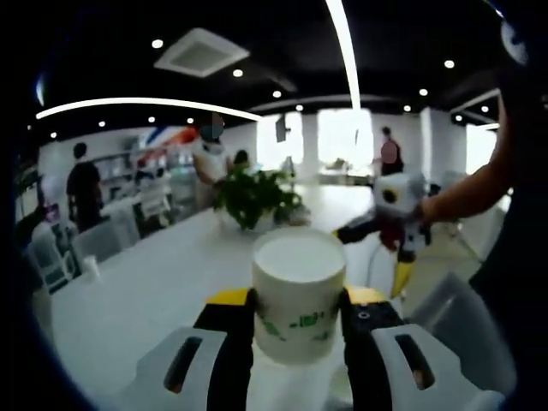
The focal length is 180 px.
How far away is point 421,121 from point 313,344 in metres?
5.64

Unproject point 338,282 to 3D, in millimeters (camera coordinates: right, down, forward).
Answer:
(24, 37, 86)

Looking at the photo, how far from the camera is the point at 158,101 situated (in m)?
2.33

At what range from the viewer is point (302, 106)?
4.93 metres

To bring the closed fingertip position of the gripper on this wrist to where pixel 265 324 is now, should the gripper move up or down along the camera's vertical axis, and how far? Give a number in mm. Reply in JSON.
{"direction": "down", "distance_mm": 19}

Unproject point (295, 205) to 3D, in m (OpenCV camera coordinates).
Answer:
(0.017, -0.023, 0.829)

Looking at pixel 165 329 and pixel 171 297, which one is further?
pixel 171 297

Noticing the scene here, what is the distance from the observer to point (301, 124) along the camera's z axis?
5.28 meters

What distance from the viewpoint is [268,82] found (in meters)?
3.40

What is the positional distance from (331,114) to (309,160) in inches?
63.79

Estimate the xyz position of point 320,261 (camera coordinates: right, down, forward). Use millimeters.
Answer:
(15, 26, 90)

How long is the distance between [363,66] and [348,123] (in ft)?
7.69

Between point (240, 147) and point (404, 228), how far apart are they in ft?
22.34

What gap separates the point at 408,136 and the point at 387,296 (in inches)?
211.25

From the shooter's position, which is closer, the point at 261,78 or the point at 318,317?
the point at 318,317

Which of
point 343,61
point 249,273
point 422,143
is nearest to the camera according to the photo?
point 249,273

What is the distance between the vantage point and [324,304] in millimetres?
84

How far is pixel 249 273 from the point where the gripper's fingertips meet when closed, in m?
0.47

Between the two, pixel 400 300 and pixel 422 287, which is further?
pixel 422 287

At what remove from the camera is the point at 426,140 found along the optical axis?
140.47 inches

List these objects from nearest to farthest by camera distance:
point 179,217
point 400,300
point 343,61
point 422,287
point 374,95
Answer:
point 400,300 < point 422,287 < point 179,217 < point 343,61 < point 374,95

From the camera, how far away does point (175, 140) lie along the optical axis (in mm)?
4424

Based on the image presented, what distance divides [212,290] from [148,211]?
2.53 metres

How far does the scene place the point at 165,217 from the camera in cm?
240.9

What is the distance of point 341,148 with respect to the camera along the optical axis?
5.04m

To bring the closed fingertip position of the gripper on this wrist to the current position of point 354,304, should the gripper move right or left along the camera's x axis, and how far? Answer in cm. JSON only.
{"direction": "right", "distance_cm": 3.3}

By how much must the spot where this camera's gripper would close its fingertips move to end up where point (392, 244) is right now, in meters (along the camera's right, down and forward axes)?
(0.169, 0.007, 0.143)
